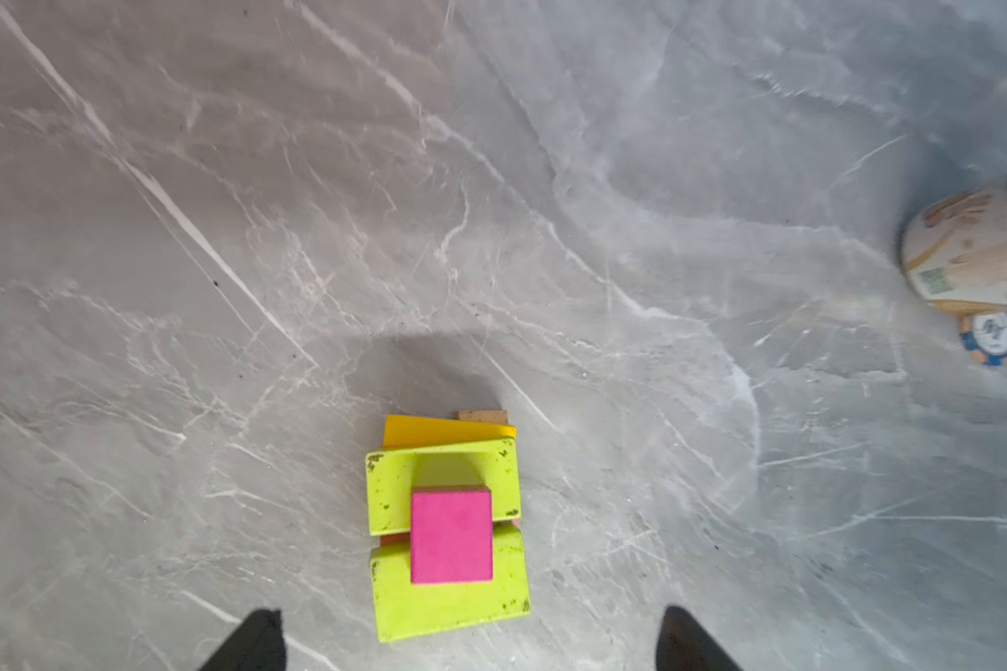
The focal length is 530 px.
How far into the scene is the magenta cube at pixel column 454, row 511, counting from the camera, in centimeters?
19.5 cm
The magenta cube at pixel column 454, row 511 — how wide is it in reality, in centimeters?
3.0 cm
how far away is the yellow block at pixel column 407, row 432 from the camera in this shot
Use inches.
9.4 in
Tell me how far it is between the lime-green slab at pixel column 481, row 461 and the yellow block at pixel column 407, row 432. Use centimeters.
4.3 cm
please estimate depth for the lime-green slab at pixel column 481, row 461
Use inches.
8.4 in
